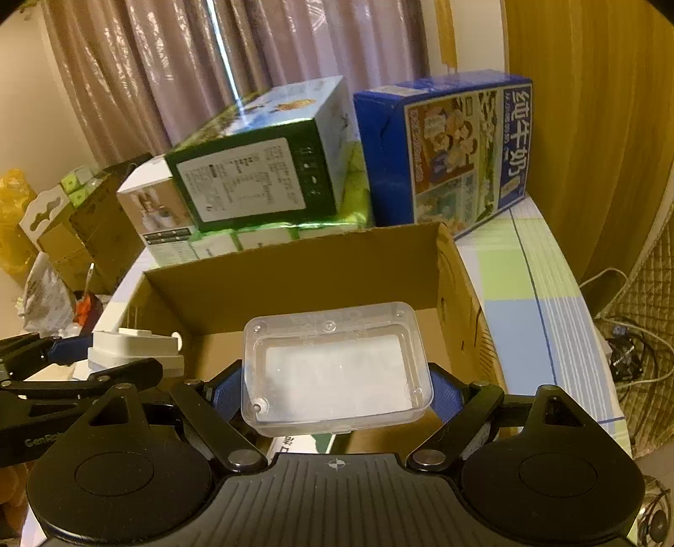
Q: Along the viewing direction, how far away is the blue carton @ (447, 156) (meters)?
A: 0.342
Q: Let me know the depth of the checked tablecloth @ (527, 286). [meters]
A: 0.365
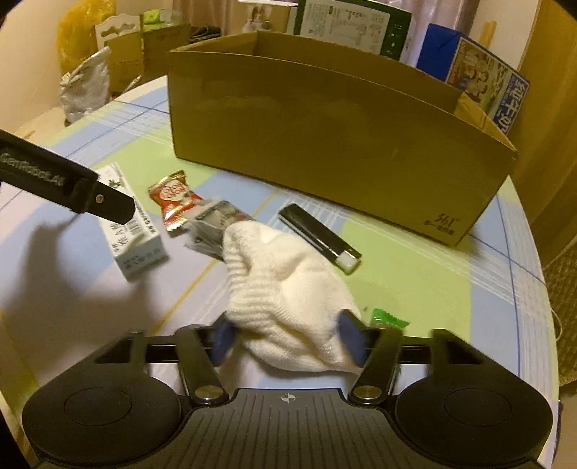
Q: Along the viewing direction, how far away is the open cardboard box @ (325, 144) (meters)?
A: 0.227
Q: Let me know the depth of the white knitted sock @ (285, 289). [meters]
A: 0.121
